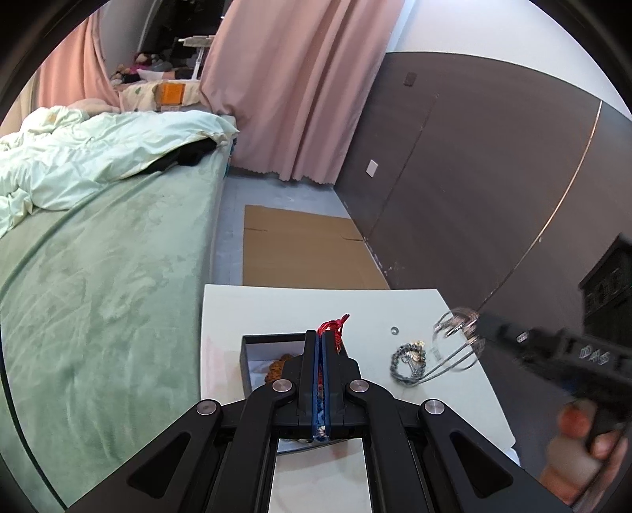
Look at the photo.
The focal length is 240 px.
I'm trying to figure out if pixel (330, 148) or pixel (272, 358) is closer to the camera. Which?
pixel (272, 358)
From this vantage point, how far off is pixel (233, 298)? I need it in m. Just the number.
0.321
If I'm looking through this camera, how far away is pixel (365, 219)? I need it in m. Just the number.
1.406
For this image, determine the depth of pixel (253, 381). I need it in m. Just the number.
0.241
closest to cam between pixel (153, 333) and pixel (344, 460)?
pixel (344, 460)
